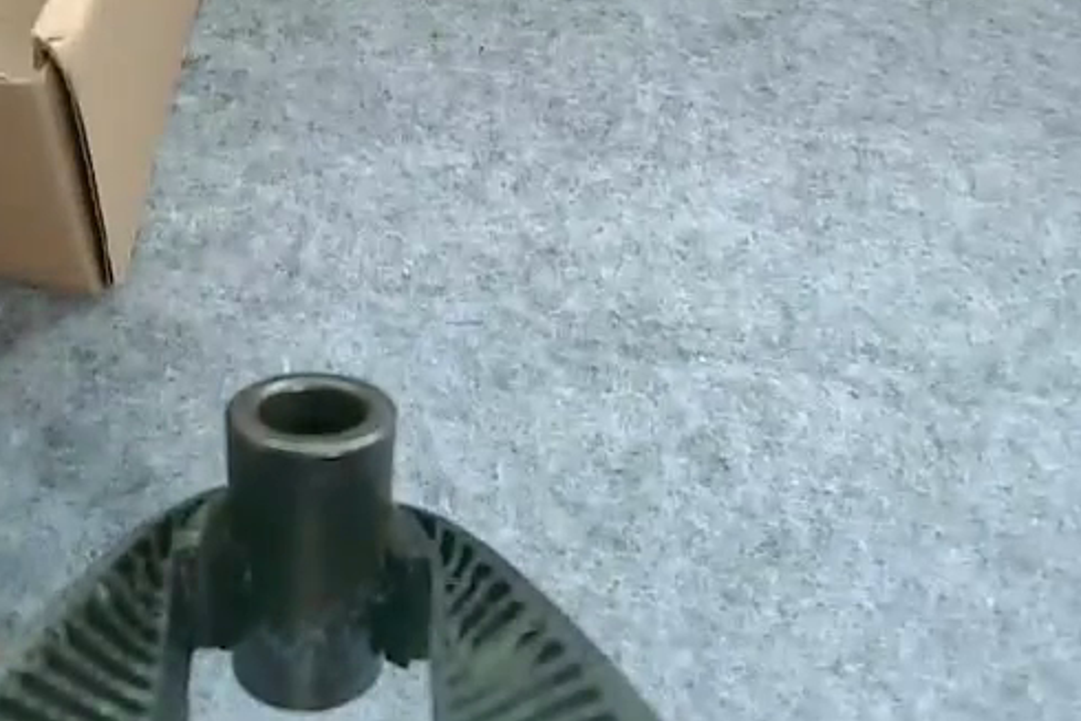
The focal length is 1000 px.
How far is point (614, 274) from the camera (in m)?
0.215
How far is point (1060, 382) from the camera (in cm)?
21.7
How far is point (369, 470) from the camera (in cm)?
10.6
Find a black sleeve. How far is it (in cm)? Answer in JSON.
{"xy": [307, 470], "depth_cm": 10.3}
